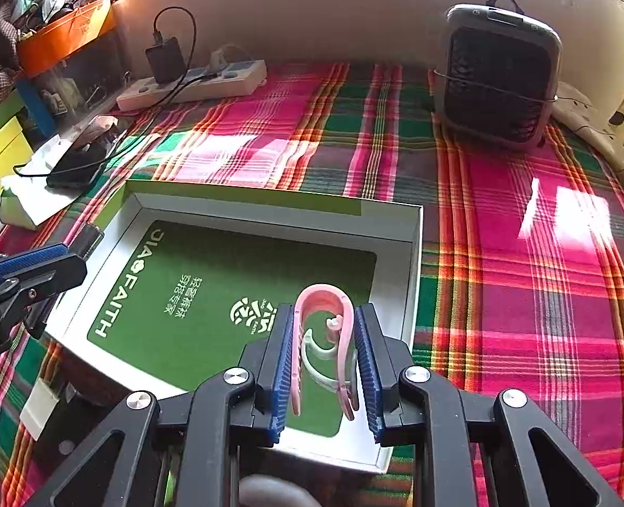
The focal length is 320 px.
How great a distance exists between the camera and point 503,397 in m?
0.062

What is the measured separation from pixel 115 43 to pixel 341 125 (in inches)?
22.12

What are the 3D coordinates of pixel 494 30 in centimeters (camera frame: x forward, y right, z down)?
(18.7, 15.2, -18.3)

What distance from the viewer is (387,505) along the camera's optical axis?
0.120 m

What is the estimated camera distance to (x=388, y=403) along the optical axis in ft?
0.228

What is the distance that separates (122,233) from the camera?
24.9 cm

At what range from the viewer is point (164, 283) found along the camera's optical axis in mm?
214

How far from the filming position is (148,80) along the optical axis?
44.5 cm

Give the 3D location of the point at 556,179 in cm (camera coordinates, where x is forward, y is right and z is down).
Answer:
(23.7, 23.5, -6.7)

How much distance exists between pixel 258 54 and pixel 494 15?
1.284 feet

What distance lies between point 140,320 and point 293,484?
0.148 m

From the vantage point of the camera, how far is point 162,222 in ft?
0.826

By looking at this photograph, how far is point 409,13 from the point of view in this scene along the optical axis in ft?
1.114

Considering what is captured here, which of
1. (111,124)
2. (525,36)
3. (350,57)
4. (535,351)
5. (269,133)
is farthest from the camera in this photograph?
(350,57)

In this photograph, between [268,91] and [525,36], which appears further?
[268,91]

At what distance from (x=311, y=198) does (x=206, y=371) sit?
0.410ft

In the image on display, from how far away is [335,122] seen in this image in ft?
1.045

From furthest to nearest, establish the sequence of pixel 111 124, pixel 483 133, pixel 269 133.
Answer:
pixel 111 124 → pixel 269 133 → pixel 483 133

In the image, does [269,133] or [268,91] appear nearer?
[269,133]

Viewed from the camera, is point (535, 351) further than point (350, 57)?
No

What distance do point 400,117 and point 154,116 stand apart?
1.116ft

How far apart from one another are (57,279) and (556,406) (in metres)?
0.284

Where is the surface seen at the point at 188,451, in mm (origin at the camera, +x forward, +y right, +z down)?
(51, -24, 39)
